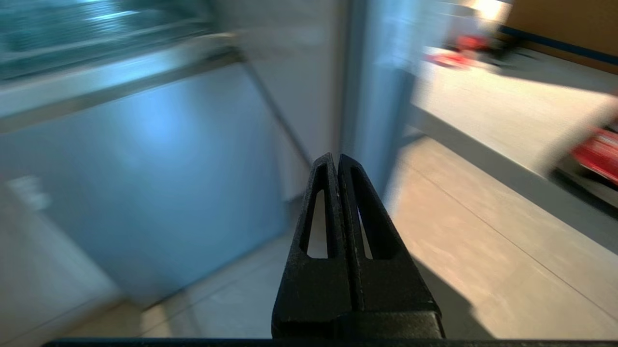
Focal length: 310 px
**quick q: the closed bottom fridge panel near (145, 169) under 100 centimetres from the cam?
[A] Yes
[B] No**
A

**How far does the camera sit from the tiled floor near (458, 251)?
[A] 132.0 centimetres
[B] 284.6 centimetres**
A

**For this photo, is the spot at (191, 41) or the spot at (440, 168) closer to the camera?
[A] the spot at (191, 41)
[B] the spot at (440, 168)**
A

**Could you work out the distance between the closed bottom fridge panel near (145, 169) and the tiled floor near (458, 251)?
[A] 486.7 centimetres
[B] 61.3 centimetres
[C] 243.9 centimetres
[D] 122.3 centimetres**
D

